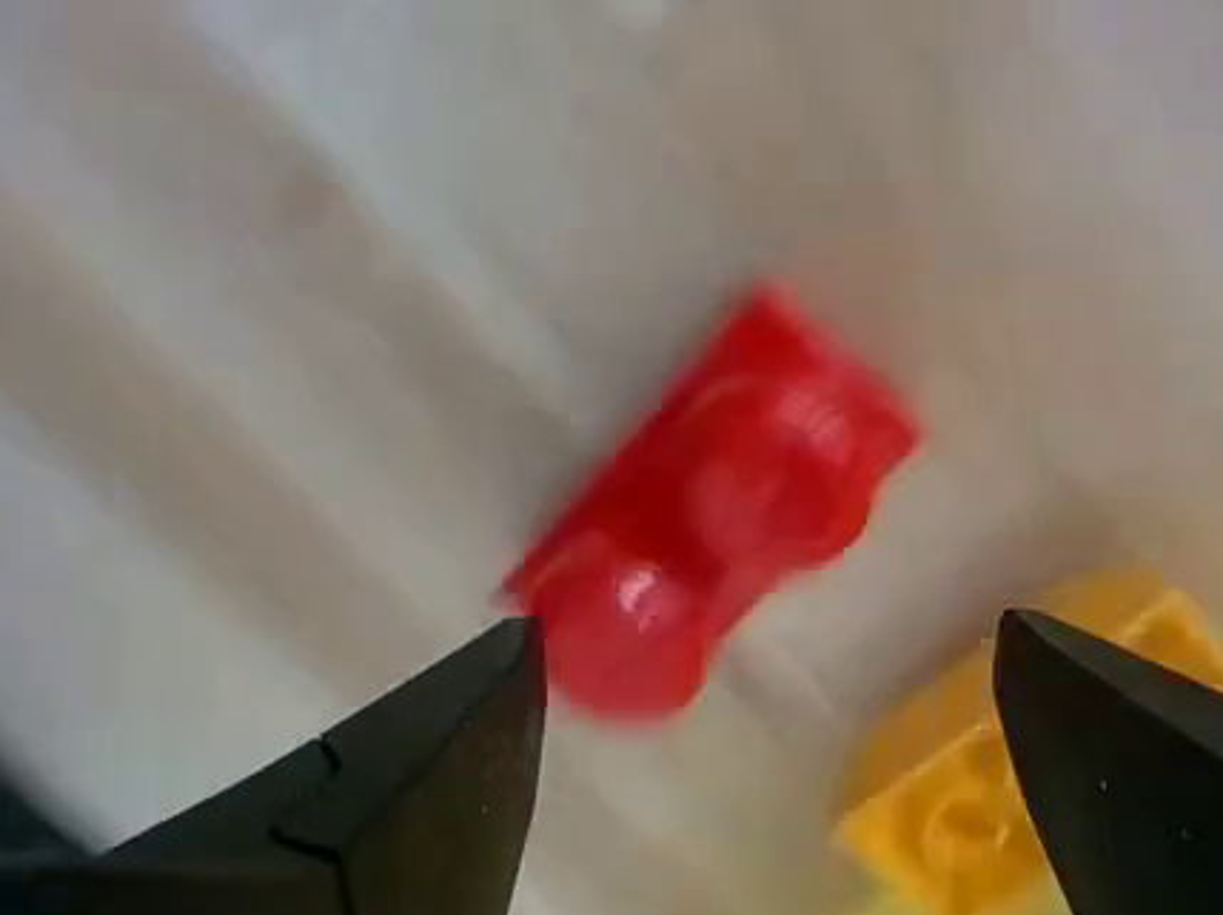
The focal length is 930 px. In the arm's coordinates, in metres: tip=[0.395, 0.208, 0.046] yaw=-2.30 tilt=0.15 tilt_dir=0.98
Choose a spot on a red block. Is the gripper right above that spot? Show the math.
Red block: pixel (722, 528)
Where the gripper would land: (804, 573)
Offset right in the picture ~ -0.012 m
Offset up in the picture ~ 0.007 m
Picture right, in the arm's axes = (cos(yaw), sin(yaw)) = (cos(-2.30), sin(-2.30)) = (-0.666, -0.746)
Picture up, in the arm's axes = (-sin(yaw), cos(yaw)) = (0.746, -0.666)
Move = offset right * picture right + offset up * picture up = -0.012 * (-0.666, -0.746) + 0.007 * (0.746, -0.666) = (0.013, 0.004) m
New position = tip + move = (0.395, 0.208) + (0.013, 0.004) = (0.408, 0.212) m
Length of the move = sqrt(0.013**2 + 0.004**2) = 0.014 m
Lined up (within 0.02 m)? 0.014 < 0.02, so yes
